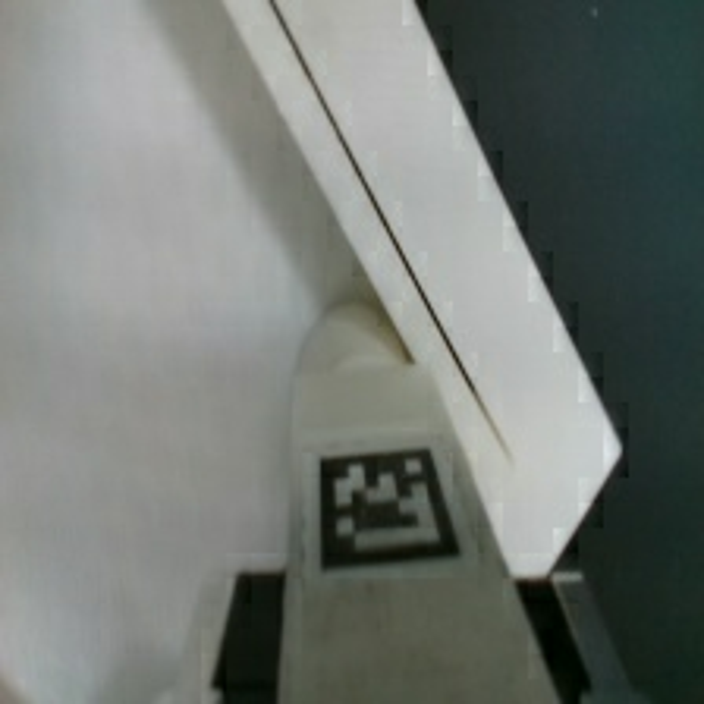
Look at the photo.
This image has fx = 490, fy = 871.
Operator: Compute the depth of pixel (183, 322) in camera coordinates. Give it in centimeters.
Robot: Estimated at 13.7 cm.
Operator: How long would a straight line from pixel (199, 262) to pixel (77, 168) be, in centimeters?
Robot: About 3.2 cm, straight-line.
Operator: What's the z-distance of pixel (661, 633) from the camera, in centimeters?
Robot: 17.4 cm or so.
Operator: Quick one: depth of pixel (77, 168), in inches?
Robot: About 5.0 in.
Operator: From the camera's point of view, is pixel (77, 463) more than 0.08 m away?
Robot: Yes
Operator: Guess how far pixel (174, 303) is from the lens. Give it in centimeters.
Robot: About 13.5 cm from the camera.
